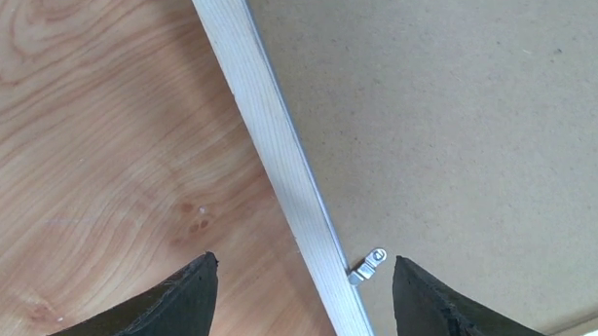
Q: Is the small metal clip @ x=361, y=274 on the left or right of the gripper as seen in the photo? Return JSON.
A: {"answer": "right"}
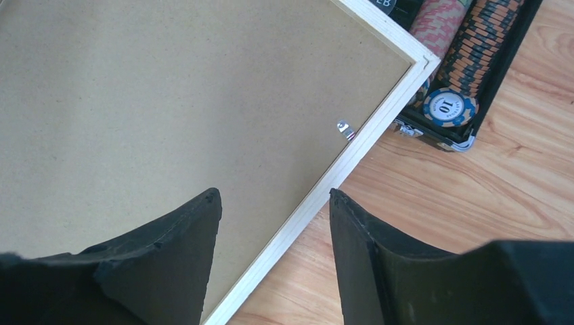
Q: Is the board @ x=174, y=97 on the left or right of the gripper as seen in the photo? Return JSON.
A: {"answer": "left"}
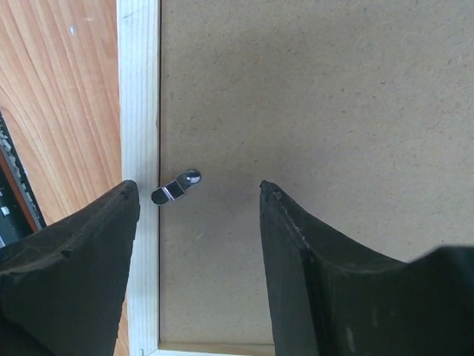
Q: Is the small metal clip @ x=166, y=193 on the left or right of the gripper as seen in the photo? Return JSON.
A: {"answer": "left"}
